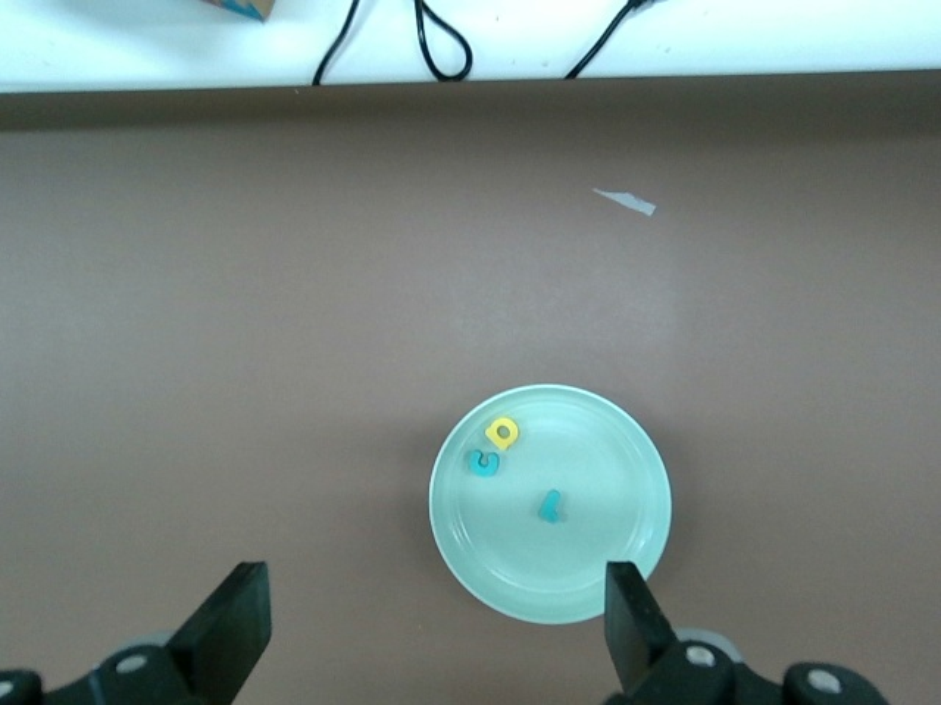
Question: how far is the blue plate at (550, 485) off the gripper centerline, left or right?
Answer: Right: 75 mm

Question: After a 200 mm push forward along its pointing axis, is the end effector still shy of the blue plate at (550, 485)?
Answer: Yes

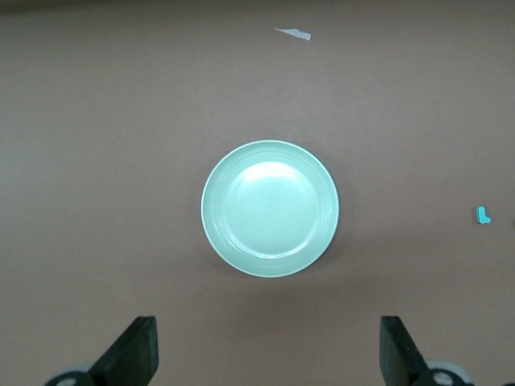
Question: how far is the green plate at (269, 199) off the gripper centerline, left or right?
Answer: Left: 26 mm

Question: After a 890 mm push forward along its pointing axis, is the end effector still shy of the green plate at (269, 199)?
Answer: No

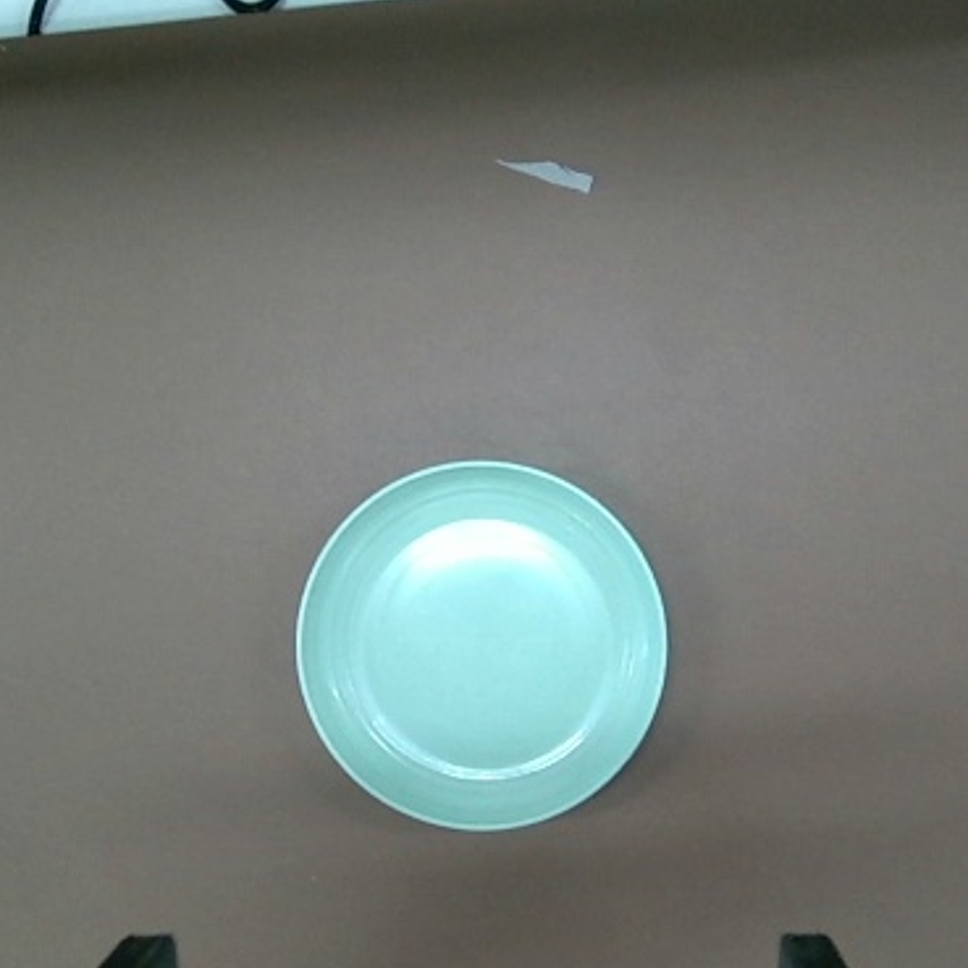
Question: how far is the green plate at (481, 620) off the gripper centerline, left or right?
Answer: Left: 26 mm

Question: After a 200 mm push forward along its pointing axis, is the end effector still shy of the green plate at (481, 620)?
Answer: Yes

